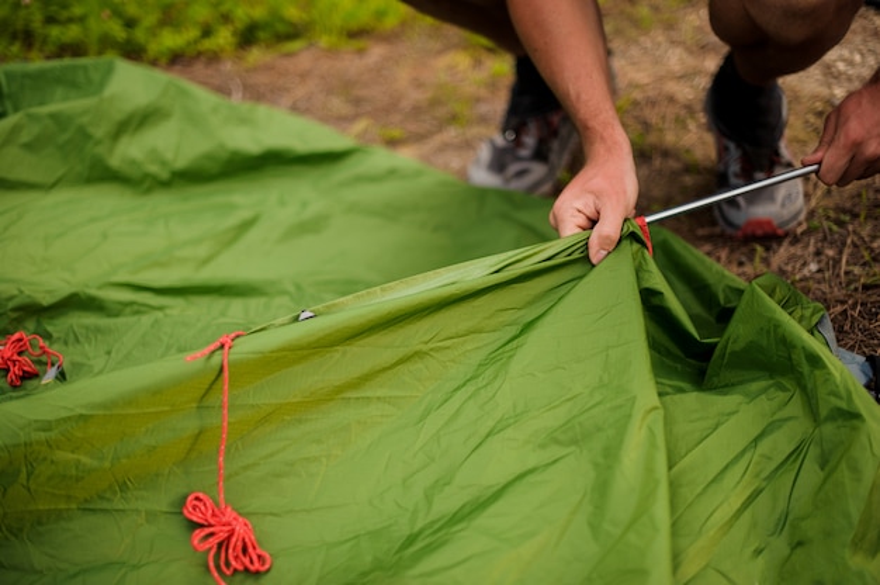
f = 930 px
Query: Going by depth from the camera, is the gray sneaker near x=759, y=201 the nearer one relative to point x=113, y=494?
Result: Nope
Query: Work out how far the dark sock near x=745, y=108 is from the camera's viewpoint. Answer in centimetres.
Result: 96.2
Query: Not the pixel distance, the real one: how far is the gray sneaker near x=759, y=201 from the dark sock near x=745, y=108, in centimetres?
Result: 9.7
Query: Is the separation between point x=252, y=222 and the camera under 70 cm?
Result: Nope
